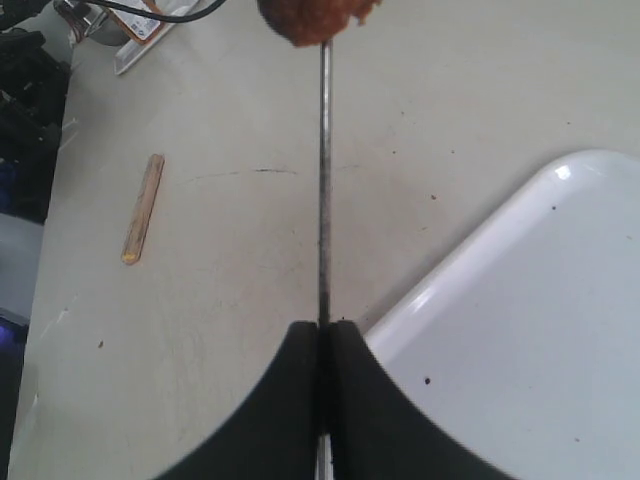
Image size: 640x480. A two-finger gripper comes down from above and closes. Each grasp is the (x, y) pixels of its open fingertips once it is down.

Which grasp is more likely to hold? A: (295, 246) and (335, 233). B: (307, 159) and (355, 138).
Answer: B

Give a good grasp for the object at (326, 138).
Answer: [[315, 174], [344, 163]]

